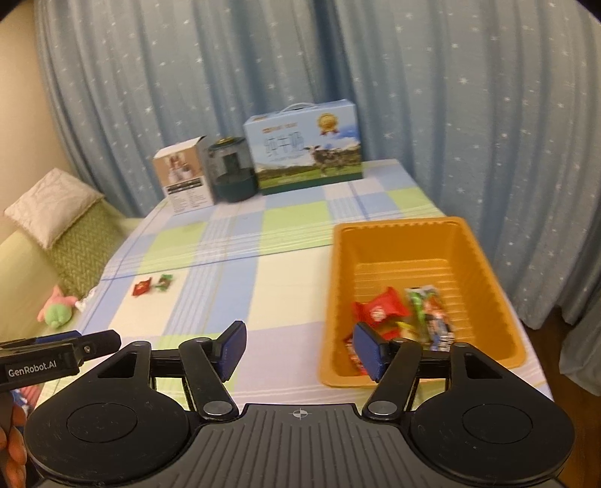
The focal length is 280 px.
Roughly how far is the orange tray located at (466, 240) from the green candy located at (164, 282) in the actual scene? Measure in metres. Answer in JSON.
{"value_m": 0.539}
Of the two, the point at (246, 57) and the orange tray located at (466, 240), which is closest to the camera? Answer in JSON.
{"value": "orange tray located at (466, 240)"}
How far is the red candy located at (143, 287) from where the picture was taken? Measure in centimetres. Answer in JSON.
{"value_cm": 50.6}
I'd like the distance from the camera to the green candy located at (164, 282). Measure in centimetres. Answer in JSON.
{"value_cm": 51.4}
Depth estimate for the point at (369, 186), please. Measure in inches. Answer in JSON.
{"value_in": 26.8}
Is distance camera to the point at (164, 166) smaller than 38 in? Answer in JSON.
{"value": true}
